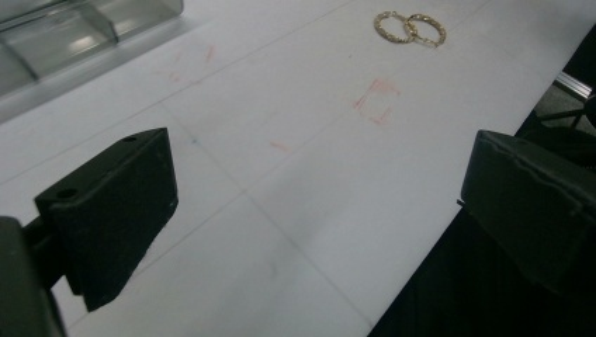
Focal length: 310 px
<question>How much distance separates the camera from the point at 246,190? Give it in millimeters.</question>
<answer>192</answer>
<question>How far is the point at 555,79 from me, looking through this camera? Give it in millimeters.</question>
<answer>315</answer>
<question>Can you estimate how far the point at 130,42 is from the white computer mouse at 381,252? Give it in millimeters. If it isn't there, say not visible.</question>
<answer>not visible</answer>
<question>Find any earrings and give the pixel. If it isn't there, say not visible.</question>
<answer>411,28</answer>
